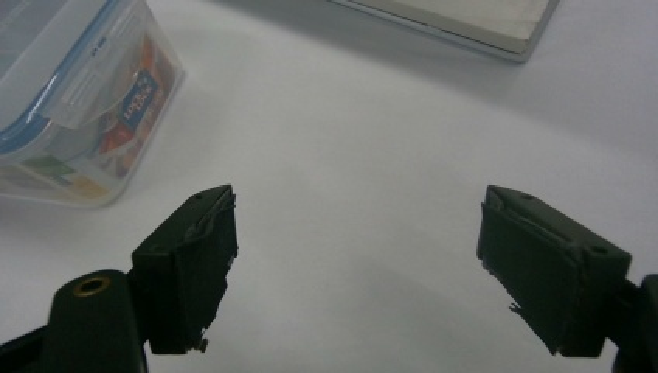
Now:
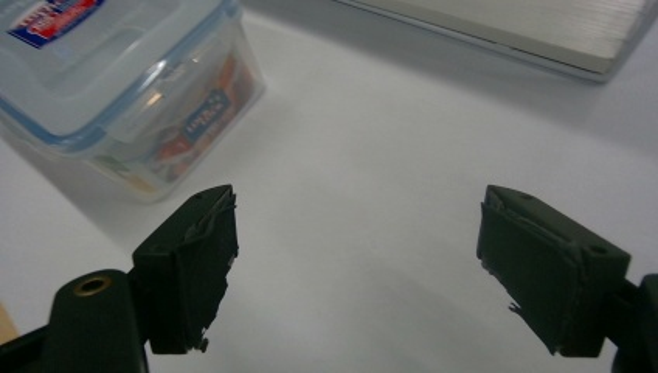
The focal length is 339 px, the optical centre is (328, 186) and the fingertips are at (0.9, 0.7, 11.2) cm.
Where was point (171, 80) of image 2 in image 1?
[99, 58]
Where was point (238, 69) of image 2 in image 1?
[156, 50]
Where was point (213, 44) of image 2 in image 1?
[129, 20]
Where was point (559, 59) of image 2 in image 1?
[482, 40]
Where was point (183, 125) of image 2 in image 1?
[120, 111]
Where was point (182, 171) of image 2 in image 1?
[130, 164]
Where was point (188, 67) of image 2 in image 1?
[112, 44]
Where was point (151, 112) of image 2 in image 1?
[89, 94]
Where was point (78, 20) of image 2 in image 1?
out of view
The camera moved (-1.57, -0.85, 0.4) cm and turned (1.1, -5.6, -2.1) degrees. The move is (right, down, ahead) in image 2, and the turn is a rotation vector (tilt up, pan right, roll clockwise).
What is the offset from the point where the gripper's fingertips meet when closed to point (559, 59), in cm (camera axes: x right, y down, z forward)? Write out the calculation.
Same point in image 1: (482, 40)
Lens distortion: small
Corrected for the turn = (482, 40) rotated by (-1.1, 5.6, 2.1) degrees = (528, 47)
Parallax in x = 528 - 559 = -31 px
Pixels from centre = 528 - 328 = 200 px
Depth = (focal length * move right - pixels from centre * move ahead) / parallax = (339 * (-1.57) - 200 * 0.4) / (-31) = (-532.23 - 80) / (-31) = -612.23 / (-31) = 19.7 cm
Right of the camera: about 13.6 cm
Down from the camera: about -7.4 cm
Offset = (right, down, depth) - fingertips = (13.6, -7.4, 19.7) - (0.9, 0.7, 11.2) = (12.7, -8.1, 8.5) cm
Is that point where the fingertips would close? no
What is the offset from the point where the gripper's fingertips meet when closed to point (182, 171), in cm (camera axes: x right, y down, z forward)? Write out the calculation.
Same point in image 1: (130, 164)
Lens distortion: small
Corrected for the turn = (130, 164) rotated by (-1.1, 5.6, 2.1) degrees = (173, 165)
Parallax in x = 173 - 182 = -9 px, too small to triangulate
Depth: about 20.3 cm
Right of the camera = (x - centre x) * depth / focal length = (182 - 328) * 20.3 / 339 = -8.7 cm
Down from the camera = (y - centre y) * depth / focal length = (171 - 186) * 20.3 / 339 = -0.9 cm
Offset = (right, down, depth) - fingertips = (-8.7, -0.9, 20.3) - (0.9, 0.7, 11.2) = (-9.6, -1.6, 9.1) cm
Is that point where the fingertips would close? no
